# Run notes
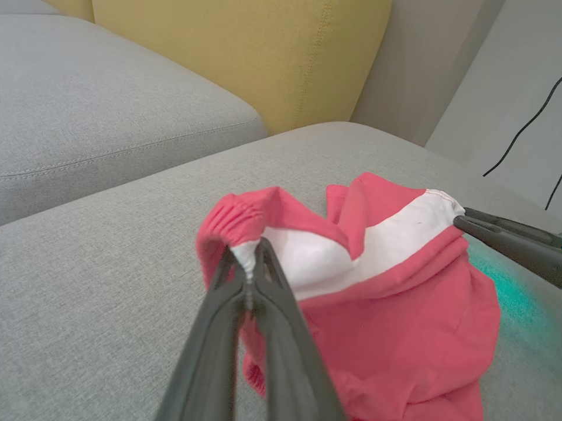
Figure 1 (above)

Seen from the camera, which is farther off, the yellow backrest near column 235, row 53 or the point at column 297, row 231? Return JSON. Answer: {"answer": "yellow backrest near column 235, row 53"}
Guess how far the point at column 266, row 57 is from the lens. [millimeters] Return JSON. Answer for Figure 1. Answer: {"answer_mm": 670}
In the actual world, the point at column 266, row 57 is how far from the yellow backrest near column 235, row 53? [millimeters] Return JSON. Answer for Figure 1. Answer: {"answer_mm": 102}
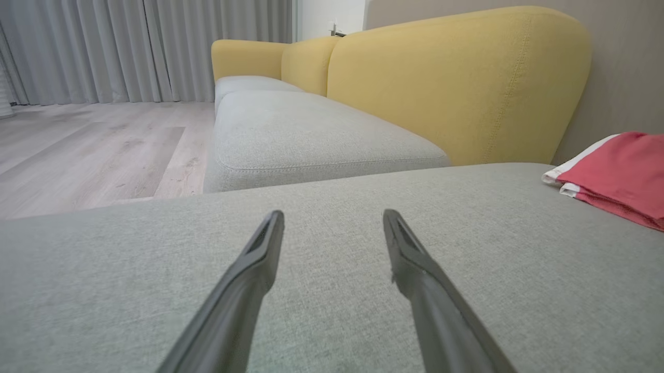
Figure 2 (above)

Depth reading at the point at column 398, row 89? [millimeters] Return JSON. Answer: {"answer_mm": 869}
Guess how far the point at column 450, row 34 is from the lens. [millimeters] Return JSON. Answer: {"answer_mm": 677}
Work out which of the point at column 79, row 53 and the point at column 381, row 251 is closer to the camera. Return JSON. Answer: {"answer": "point at column 381, row 251"}
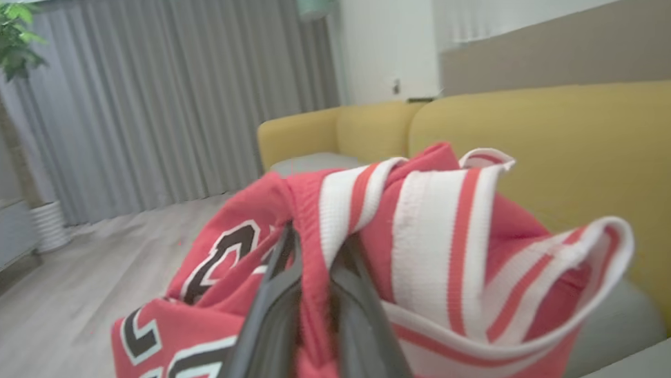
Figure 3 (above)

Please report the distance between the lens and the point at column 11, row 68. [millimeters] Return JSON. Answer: {"answer_mm": 2157}
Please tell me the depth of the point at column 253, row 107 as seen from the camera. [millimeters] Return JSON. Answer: {"answer_mm": 3393}
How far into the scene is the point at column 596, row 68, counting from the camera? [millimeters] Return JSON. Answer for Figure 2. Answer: {"answer_mm": 608}
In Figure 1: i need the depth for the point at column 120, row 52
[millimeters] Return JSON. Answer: {"answer_mm": 699}
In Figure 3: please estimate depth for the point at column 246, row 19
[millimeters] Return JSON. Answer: {"answer_mm": 3223}
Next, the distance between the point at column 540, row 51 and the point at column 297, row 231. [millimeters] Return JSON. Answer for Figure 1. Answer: {"answer_mm": 1087}
